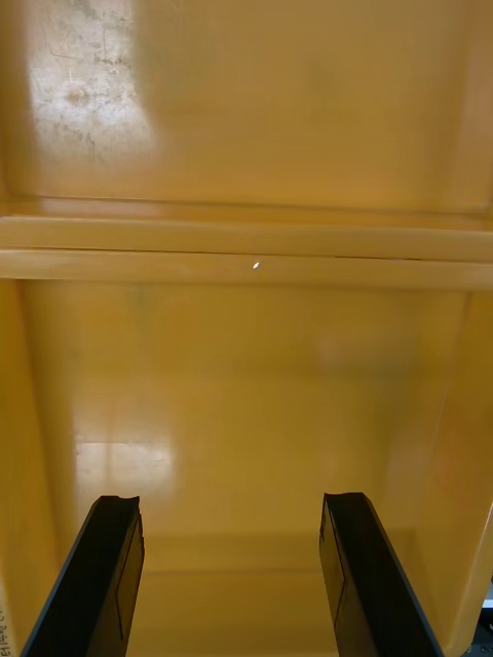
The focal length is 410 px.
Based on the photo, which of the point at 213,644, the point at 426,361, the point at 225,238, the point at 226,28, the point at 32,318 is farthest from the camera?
the point at 213,644

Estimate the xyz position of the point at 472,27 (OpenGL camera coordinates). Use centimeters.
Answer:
(13.2, 16.3, -22.4)

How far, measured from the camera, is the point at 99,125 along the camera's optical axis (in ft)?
0.759

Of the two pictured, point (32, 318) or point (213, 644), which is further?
point (213, 644)

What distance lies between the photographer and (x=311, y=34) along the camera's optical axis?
221mm

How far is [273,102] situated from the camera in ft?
0.759

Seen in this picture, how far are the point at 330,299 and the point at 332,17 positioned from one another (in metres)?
0.161

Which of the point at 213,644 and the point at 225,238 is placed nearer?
the point at 225,238

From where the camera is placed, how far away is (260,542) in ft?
1.110

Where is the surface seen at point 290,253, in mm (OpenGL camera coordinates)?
(26, 32, -197)

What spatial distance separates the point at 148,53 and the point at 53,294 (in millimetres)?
154

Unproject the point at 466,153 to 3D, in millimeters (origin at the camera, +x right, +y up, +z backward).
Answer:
(142, 102, -246)

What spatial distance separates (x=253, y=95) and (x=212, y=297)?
122 mm

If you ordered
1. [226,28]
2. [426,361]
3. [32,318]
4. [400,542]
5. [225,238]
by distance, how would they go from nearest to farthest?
[225,238], [226,28], [32,318], [426,361], [400,542]

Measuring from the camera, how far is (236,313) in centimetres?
27.2

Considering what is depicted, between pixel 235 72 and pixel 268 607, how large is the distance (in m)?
0.396

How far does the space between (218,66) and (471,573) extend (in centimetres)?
37.2

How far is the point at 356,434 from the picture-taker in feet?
1.011

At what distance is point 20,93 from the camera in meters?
0.224

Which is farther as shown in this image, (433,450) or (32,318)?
(433,450)

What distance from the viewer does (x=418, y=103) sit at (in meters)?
0.235

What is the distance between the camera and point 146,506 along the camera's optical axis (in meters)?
0.321

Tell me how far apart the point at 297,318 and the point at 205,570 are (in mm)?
239
